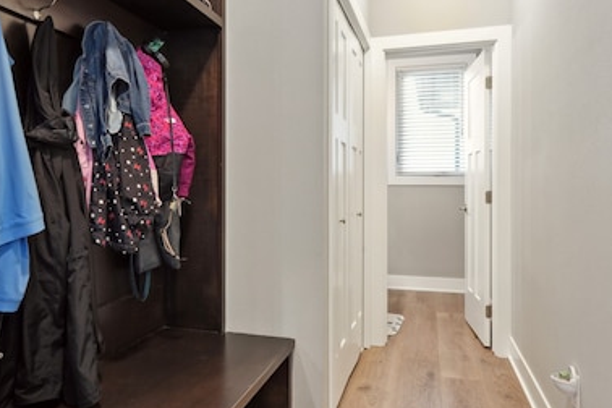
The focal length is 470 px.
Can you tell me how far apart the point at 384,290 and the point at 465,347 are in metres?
0.63

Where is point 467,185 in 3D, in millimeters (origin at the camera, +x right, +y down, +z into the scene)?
(1226, -151, 3636)

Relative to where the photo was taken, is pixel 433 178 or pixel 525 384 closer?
pixel 525 384

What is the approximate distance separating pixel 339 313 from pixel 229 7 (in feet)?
4.79

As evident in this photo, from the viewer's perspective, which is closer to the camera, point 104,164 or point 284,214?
point 104,164

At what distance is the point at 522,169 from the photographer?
2.62 m

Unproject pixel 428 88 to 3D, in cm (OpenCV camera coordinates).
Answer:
(121, -116, 465)

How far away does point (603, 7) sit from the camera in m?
1.43

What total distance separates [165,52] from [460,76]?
347 cm

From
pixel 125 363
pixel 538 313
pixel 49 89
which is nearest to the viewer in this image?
pixel 49 89

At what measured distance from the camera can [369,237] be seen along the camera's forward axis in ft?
10.1

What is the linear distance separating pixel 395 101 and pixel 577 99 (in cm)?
312

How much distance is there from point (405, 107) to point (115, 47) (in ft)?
12.4

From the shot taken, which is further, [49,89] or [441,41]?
[441,41]

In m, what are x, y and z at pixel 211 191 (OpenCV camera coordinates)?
(-0.38, -0.05, 1.84)

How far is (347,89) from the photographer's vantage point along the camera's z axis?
2.39 meters

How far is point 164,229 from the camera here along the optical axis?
161cm

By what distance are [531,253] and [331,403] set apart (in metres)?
1.28

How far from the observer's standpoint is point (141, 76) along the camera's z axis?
142 centimetres

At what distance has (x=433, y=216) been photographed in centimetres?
467

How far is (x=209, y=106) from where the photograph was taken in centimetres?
182

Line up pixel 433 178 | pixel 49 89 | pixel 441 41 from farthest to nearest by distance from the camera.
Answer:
pixel 433 178 > pixel 441 41 > pixel 49 89

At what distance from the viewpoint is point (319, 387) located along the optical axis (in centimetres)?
183
